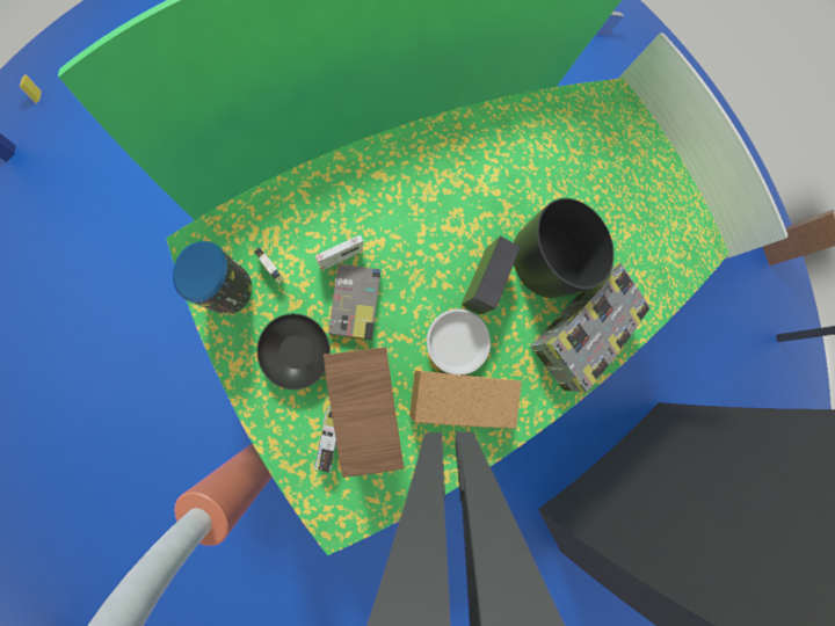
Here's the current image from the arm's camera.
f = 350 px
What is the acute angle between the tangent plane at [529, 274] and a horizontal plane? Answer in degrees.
87

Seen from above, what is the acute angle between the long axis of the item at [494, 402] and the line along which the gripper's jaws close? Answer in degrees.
7

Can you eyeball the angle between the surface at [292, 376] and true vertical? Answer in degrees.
55

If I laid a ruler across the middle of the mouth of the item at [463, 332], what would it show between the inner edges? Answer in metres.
0.084

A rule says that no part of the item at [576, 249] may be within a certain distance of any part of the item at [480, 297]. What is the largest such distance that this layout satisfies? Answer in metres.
0.012

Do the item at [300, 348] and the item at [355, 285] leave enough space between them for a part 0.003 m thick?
Yes

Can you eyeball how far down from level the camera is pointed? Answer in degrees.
78

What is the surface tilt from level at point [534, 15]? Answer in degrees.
90

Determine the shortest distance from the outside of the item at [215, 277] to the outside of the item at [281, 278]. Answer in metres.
0.026

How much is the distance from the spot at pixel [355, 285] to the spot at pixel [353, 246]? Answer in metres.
0.054

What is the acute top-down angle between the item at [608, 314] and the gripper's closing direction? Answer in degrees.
40

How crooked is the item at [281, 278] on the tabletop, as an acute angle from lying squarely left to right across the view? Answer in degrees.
49

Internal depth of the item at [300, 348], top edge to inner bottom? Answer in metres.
0.024

